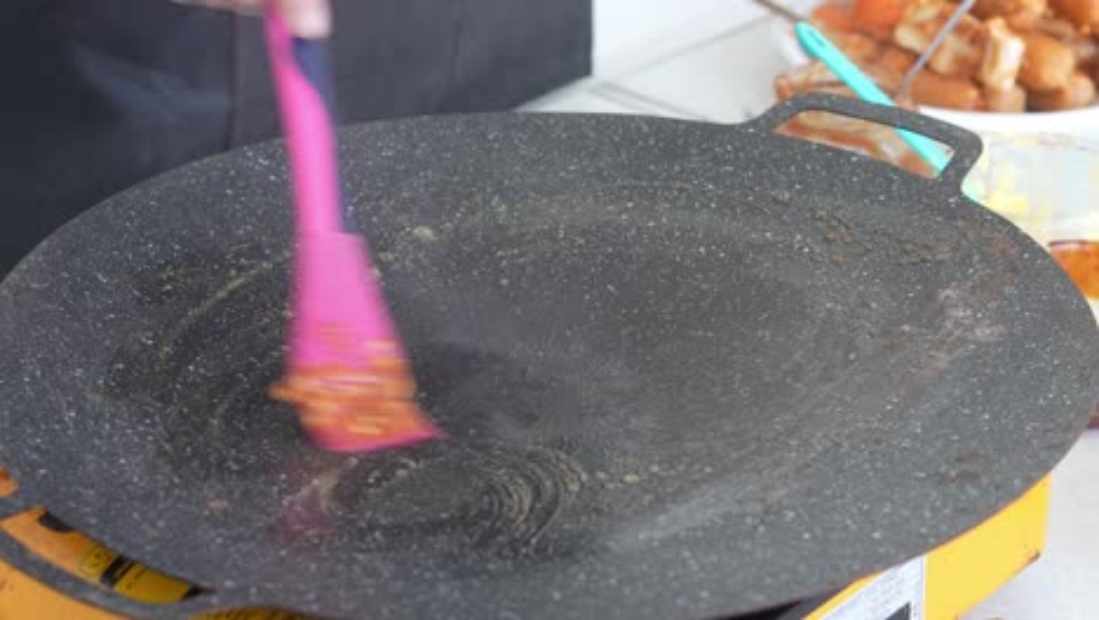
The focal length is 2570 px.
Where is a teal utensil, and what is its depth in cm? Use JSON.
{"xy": [862, 88], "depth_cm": 123.1}
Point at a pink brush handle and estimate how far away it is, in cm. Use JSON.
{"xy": [306, 130], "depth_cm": 96.8}
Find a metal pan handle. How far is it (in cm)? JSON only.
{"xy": [886, 118], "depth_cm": 106.6}
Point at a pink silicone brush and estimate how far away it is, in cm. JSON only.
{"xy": [336, 282], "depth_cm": 96.9}
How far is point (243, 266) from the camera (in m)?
1.039
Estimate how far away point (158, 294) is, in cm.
101.4
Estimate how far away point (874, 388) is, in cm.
94.6
